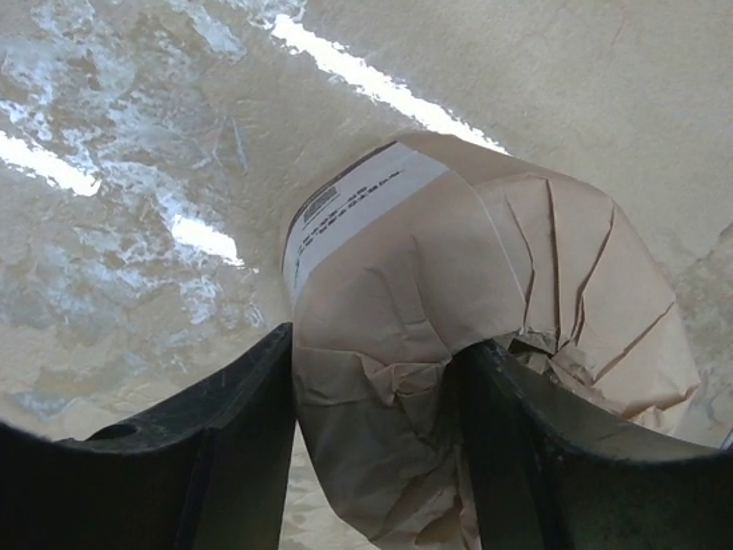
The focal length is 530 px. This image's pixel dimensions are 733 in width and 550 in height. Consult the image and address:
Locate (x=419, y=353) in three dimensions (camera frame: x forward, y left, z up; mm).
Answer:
(123, -13, -18)

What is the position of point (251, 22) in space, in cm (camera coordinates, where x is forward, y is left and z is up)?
(19.0, 4.2, 9.2)

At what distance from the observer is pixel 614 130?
0.225 m

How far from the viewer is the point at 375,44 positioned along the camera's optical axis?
0.199 meters

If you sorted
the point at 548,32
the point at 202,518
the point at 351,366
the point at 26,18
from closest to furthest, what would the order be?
the point at 202,518, the point at 351,366, the point at 26,18, the point at 548,32

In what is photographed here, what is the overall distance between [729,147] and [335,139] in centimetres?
18.4

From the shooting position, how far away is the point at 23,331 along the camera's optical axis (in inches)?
8.47

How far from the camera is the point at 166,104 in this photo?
0.640 ft

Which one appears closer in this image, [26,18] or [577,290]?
[577,290]

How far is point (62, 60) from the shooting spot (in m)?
0.185

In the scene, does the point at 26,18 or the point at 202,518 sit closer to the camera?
the point at 202,518

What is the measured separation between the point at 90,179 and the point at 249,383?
0.143 metres

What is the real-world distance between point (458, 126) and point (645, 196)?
9.8cm

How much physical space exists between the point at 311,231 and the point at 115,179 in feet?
0.329

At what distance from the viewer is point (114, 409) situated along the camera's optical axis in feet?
0.763

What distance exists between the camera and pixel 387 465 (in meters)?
0.130

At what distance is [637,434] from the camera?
0.229 ft

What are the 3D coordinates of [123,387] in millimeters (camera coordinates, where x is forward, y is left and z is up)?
(230, 105, -49)

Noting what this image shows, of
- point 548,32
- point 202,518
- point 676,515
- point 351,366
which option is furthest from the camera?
point 548,32

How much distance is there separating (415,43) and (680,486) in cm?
19.2

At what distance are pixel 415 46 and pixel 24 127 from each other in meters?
0.147

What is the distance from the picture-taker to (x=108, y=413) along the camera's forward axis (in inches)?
9.18
